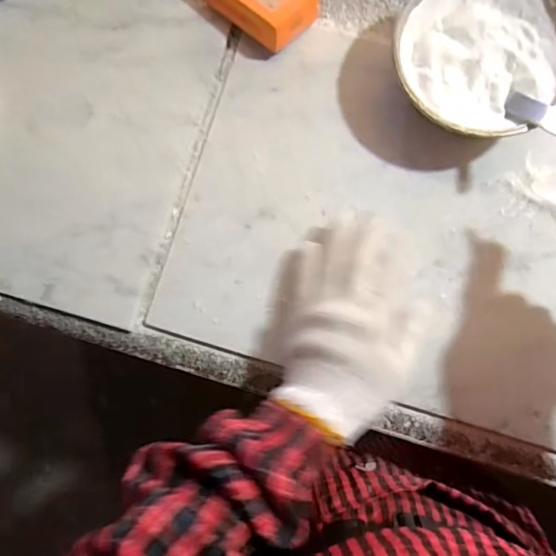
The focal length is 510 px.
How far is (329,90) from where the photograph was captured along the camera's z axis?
473 mm

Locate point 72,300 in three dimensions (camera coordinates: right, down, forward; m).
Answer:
(-0.180, 0.021, 0.446)

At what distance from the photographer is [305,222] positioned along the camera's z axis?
44.7 centimetres

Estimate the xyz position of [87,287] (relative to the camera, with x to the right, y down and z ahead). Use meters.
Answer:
(-0.165, 0.010, 0.446)

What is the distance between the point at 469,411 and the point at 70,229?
37.4 centimetres

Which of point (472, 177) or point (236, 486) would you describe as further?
point (472, 177)

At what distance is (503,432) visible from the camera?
1.337 feet

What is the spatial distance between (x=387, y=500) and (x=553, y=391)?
0.549 ft

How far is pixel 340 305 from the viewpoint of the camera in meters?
0.38

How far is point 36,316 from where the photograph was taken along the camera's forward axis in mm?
452

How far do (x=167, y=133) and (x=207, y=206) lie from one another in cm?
7.5

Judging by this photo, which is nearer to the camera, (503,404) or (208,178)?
(503,404)

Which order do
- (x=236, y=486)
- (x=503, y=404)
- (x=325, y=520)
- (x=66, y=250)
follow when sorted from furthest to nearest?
(x=66, y=250)
(x=503, y=404)
(x=325, y=520)
(x=236, y=486)

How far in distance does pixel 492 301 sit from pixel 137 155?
1.087ft

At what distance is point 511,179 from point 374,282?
164 mm

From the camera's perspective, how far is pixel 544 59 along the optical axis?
43.2 centimetres

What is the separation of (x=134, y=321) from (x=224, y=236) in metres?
0.11

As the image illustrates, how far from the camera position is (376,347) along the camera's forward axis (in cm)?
36.6

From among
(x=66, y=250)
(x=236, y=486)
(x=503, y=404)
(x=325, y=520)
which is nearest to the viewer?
(x=236, y=486)

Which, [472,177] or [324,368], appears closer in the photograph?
[324,368]

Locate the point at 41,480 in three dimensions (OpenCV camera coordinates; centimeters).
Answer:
(-58.7, 50.4, 122.8)

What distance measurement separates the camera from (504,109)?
42.5 cm

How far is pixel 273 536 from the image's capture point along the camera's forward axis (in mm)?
296
